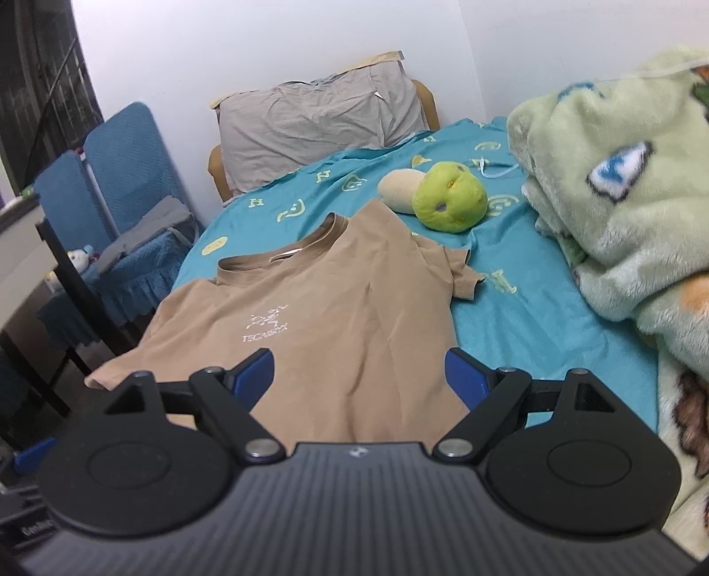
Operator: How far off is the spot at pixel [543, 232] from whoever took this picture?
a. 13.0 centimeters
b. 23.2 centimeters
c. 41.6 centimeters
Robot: c
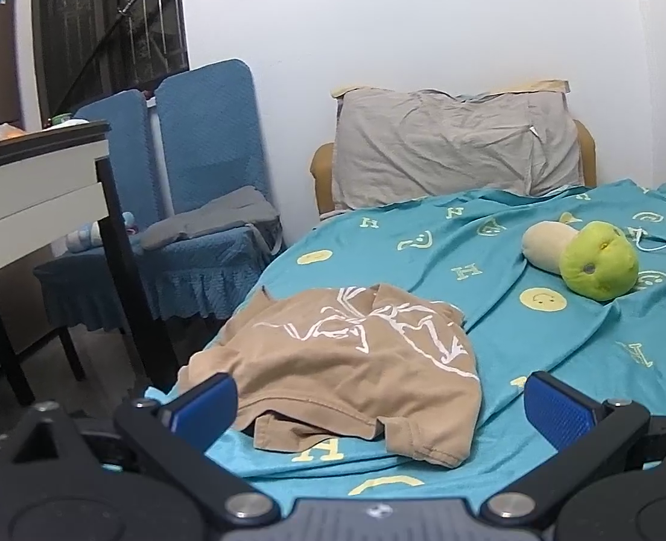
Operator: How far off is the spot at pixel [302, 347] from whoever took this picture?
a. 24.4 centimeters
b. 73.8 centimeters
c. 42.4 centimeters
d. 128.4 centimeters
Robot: c
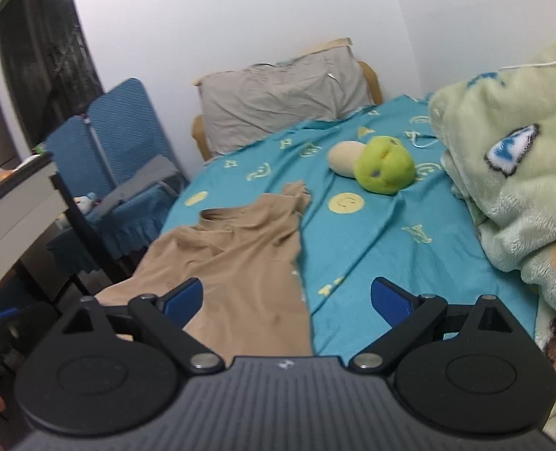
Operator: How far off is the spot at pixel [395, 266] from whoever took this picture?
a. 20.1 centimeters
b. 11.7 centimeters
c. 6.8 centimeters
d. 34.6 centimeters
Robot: d
